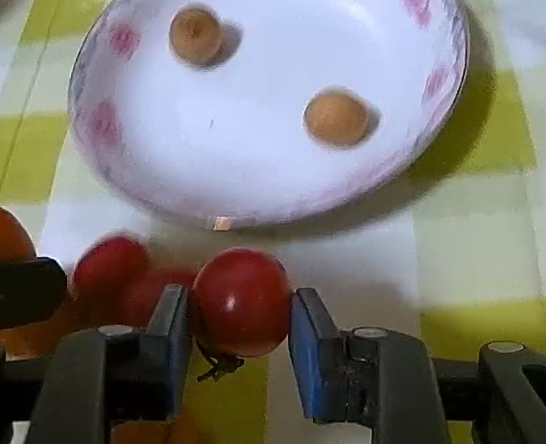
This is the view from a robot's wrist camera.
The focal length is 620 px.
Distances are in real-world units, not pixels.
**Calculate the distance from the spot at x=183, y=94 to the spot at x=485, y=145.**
14.4 cm.

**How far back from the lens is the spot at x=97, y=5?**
35.3 cm.

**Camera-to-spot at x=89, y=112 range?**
27.4 cm.

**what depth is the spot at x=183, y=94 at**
29.7 cm.

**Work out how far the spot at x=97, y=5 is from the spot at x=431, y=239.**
24.5 cm.

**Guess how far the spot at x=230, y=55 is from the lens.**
30.4 cm.

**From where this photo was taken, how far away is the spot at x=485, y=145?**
25.7 cm.

